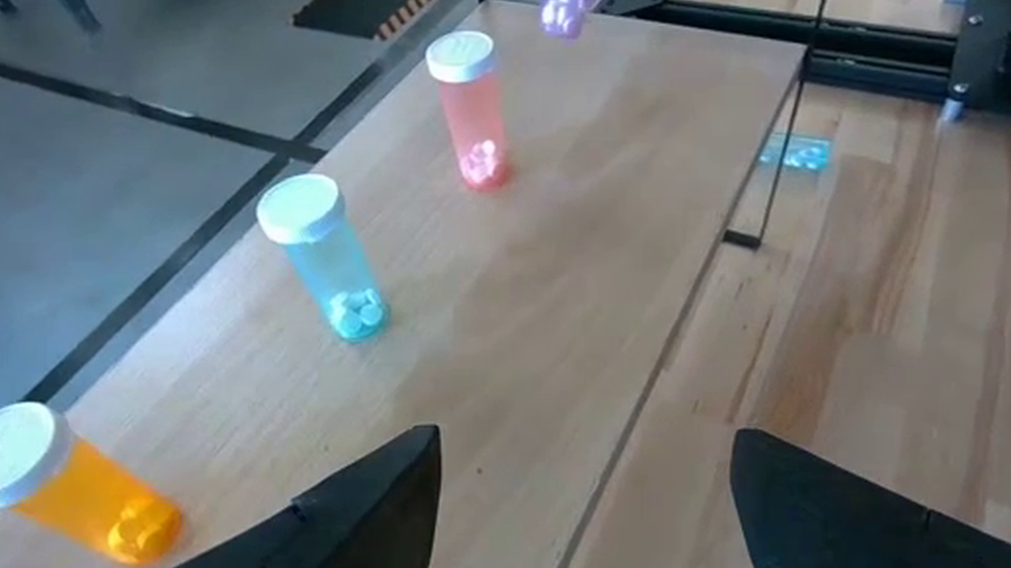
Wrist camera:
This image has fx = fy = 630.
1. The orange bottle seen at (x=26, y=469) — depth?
Looks like 0.155 m.
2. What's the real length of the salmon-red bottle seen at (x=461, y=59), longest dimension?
close to 0.066 m
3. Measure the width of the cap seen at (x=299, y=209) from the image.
The cap seen at (x=299, y=209): about 0.027 m.
